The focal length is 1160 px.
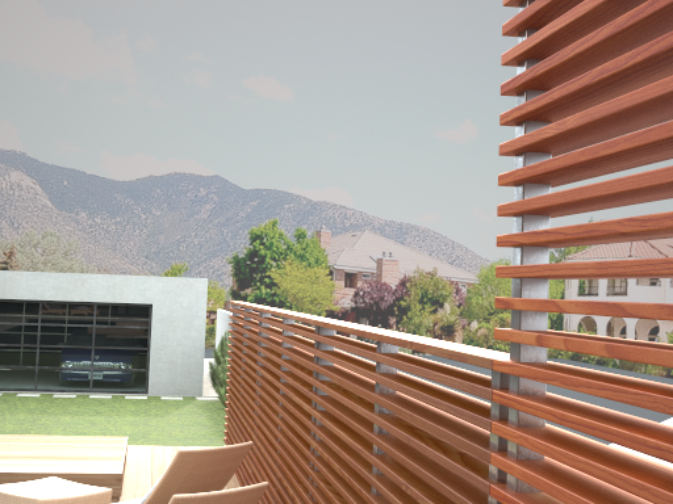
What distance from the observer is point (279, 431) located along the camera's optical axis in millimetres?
8486

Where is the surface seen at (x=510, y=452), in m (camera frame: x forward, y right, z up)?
(3.17, 0.47, -0.54)

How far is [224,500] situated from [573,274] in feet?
13.4

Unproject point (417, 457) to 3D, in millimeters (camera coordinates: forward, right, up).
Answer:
(4315, 298, -755)

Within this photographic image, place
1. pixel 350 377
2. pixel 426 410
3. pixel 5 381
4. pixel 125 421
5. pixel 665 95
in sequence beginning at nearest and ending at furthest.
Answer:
pixel 665 95, pixel 426 410, pixel 350 377, pixel 125 421, pixel 5 381

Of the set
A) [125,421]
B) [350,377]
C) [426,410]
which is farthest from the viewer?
[125,421]

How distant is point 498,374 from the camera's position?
330 centimetres

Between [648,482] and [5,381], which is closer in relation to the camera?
[648,482]

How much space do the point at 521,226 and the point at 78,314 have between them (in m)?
25.1

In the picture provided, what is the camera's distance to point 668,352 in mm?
2145

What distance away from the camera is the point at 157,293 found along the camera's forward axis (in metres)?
27.5

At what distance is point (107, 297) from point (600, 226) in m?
25.5

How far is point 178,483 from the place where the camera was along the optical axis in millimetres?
7965

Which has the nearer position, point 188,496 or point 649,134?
point 649,134

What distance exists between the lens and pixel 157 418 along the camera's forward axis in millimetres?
22578

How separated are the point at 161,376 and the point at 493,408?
24679mm

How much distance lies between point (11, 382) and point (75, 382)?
1.45 m

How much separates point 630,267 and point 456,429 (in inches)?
60.2

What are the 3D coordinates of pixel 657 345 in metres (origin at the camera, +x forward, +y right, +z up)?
(2.34, 0.65, -0.19)

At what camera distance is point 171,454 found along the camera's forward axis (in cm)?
1322

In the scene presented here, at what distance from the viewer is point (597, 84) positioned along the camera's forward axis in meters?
2.58

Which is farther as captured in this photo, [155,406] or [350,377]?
[155,406]

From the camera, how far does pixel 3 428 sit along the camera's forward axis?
20.0 m
